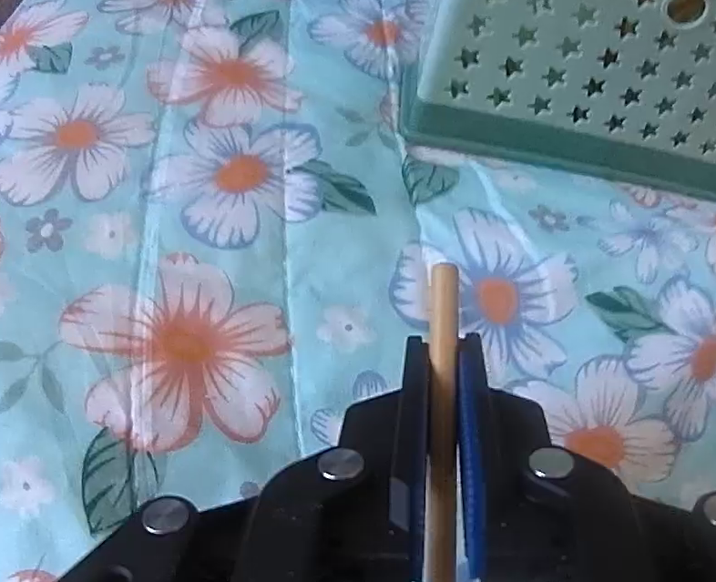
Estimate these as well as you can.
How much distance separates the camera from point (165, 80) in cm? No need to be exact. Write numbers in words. twenty-two centimetres
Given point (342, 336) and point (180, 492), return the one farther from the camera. point (342, 336)
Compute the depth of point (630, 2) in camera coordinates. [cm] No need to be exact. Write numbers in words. seventeen centimetres
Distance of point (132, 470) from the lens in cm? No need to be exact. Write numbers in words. fifteen centimetres
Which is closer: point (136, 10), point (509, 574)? point (509, 574)
